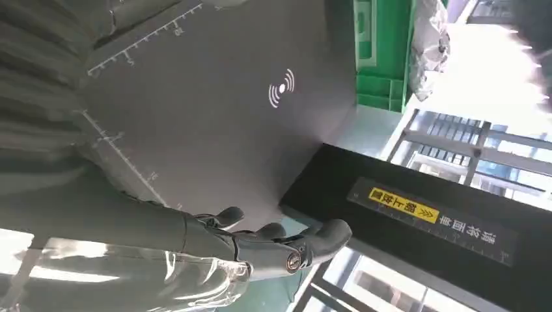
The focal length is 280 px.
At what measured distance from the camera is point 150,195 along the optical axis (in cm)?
25.5

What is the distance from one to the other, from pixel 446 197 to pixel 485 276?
9.7cm

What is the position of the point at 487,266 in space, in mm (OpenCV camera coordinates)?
(219, 113, 290)

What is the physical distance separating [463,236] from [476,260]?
2.9cm

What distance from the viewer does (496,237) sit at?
30.5 centimetres

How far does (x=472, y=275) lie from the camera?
0.946 feet

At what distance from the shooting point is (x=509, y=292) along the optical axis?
0.886 ft

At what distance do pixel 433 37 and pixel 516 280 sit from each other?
35.3cm

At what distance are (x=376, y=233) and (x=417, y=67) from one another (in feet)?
0.991

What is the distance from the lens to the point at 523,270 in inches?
11.01

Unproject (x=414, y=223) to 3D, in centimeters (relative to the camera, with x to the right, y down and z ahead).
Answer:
(16.8, 7.9, 34.1)

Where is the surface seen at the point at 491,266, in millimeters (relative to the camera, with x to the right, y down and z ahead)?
(223, 112, 289)

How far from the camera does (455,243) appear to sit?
314 millimetres

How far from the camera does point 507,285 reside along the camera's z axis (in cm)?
27.4

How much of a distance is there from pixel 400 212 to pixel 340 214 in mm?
74

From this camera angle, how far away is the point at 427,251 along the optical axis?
316mm

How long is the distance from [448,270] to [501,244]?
6.5cm

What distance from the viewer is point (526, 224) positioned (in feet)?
1.004
